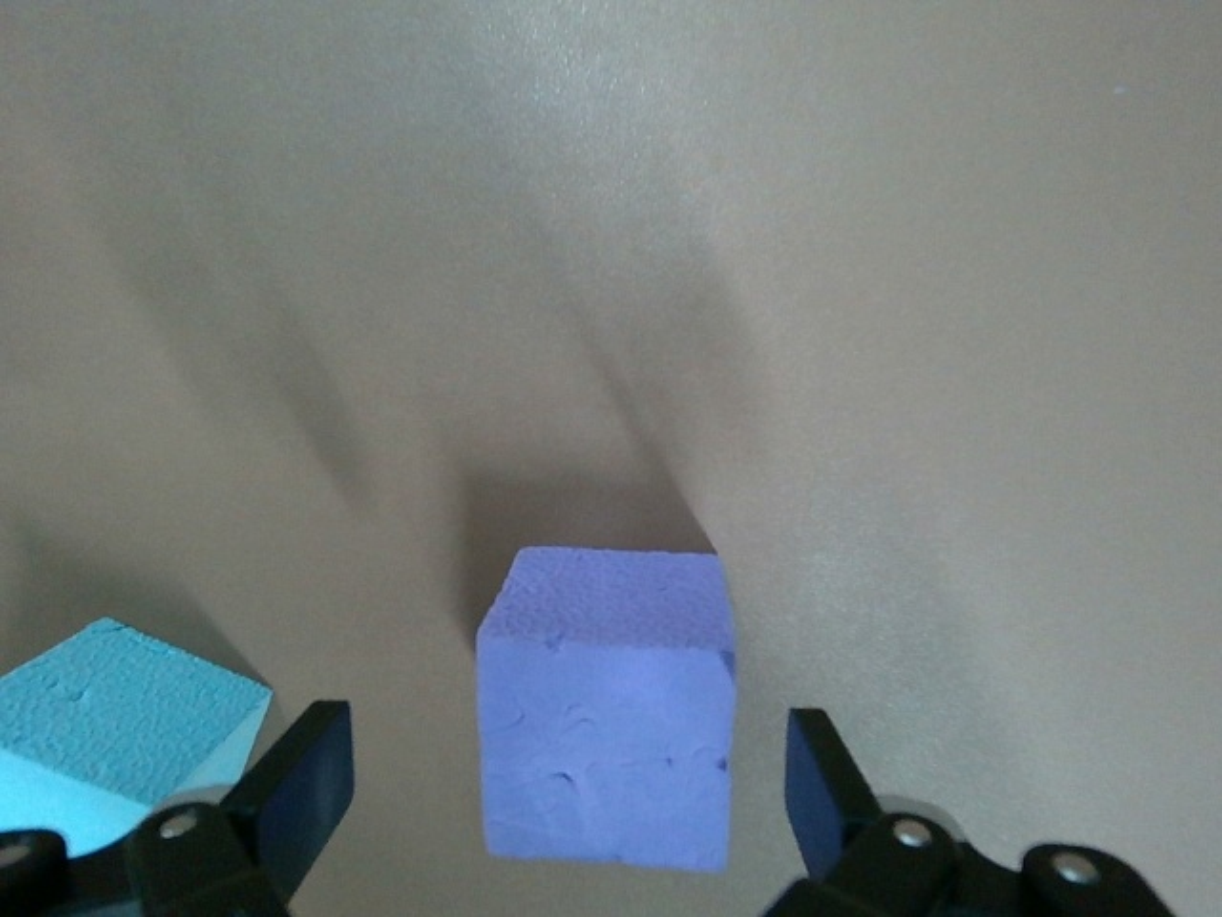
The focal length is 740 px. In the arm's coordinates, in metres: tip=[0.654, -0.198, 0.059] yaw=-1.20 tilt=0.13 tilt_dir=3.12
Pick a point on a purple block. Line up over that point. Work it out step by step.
Purple block: at (604, 648)
Spot straight below the gripper: (573, 732)
Error right in the image ≈ 0.007 m
Error up in the image ≈ 0.022 m
Image right, in the arm's axes = (cos(yaw), sin(yaw)) = (cos(-1.20), sin(-1.20)) = (0.362, -0.932)
Image up, in the arm's axes = (-sin(yaw), cos(yaw)) = (0.932, 0.362)
Move = error right × image right + error up × image up = 0.007 × (0.362, -0.932) + 0.022 × (0.932, 0.362) = (0.023, 0.001) m
Goal = tip + move = (0.654, -0.198) + (0.023, 0.001) = (0.677, -0.197) m
Length of the move = √(0.023² + 0.001²) = 0.023 m
Already lined up (within 0.02 m)? 0.023 ≥ 0.02, so no
